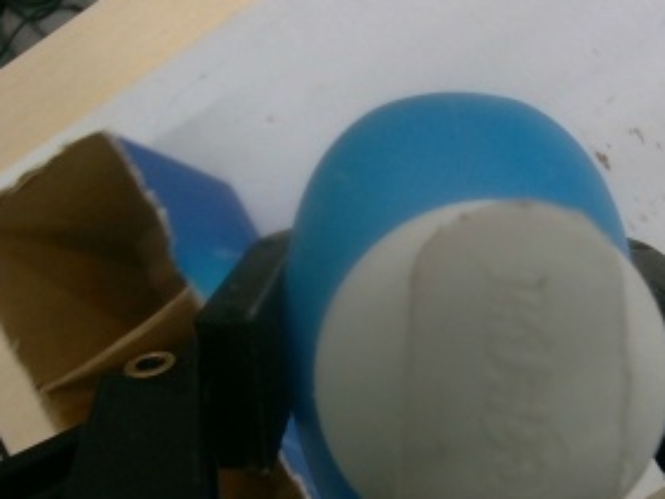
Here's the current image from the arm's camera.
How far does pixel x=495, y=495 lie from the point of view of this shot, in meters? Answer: 0.060 m.
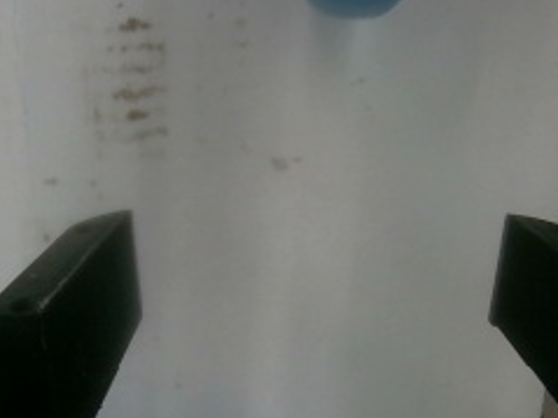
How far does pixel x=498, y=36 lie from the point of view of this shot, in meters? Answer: 0.264 m.
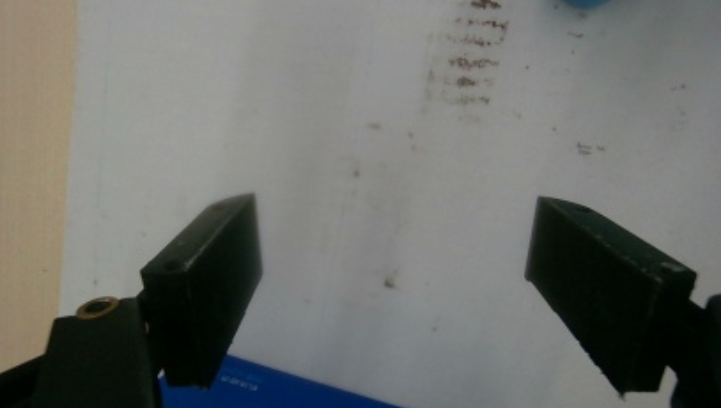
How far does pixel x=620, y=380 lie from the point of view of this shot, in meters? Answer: 0.071 m.
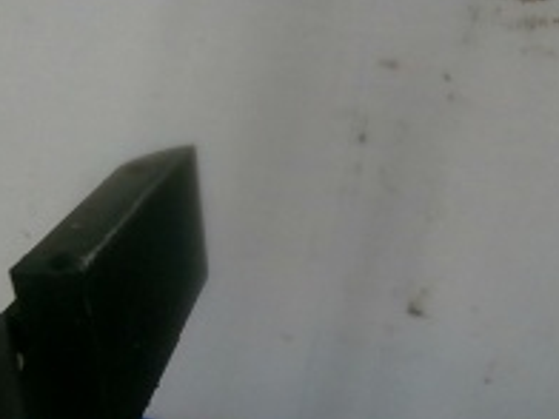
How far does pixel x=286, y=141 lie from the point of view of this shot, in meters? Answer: 0.257 m.
